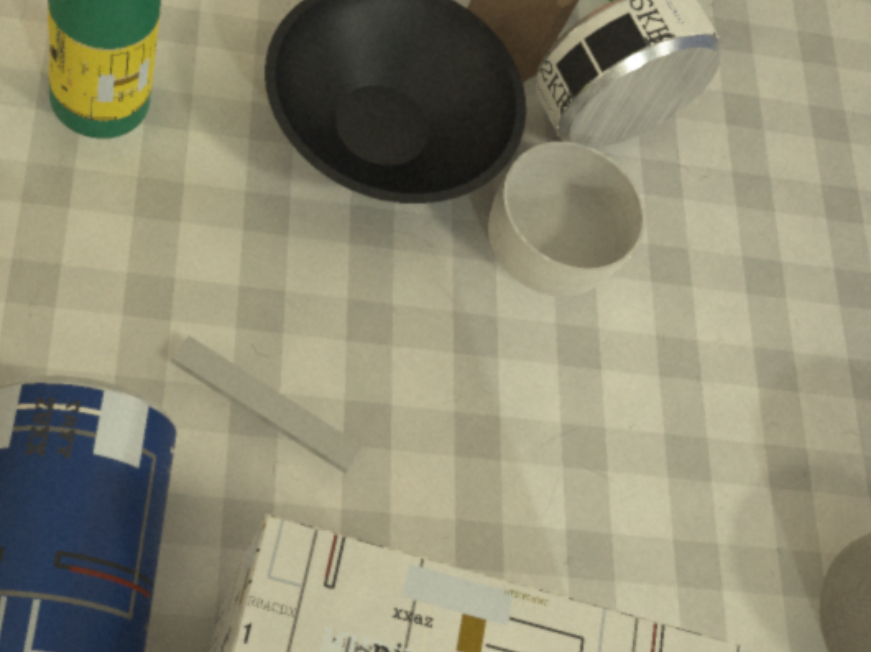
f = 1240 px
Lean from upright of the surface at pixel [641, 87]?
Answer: Around 0°
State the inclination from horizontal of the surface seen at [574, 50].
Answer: Around 60°
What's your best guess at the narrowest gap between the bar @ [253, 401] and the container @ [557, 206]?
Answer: Around 4.6 inches
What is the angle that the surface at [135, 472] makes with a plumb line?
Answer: Around 50°
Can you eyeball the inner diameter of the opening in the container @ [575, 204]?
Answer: Around 2.6 inches
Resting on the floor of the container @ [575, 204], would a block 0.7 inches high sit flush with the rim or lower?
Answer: Yes
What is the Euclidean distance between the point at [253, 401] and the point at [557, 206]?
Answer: Around 7.3 inches
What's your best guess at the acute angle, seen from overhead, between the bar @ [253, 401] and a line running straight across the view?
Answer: Around 29°
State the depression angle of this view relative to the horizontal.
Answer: Around 60°
